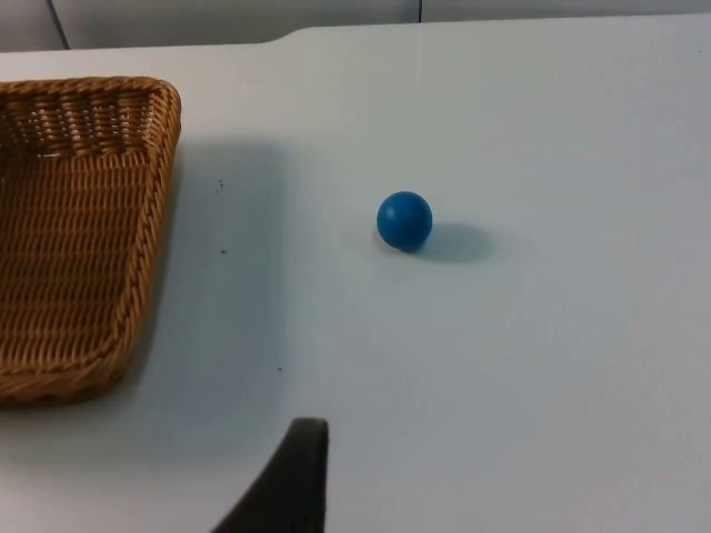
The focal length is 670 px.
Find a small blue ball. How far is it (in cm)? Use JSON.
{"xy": [402, 220], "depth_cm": 49.7}
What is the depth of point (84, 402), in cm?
44.7
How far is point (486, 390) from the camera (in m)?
0.442
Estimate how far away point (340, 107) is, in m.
0.648
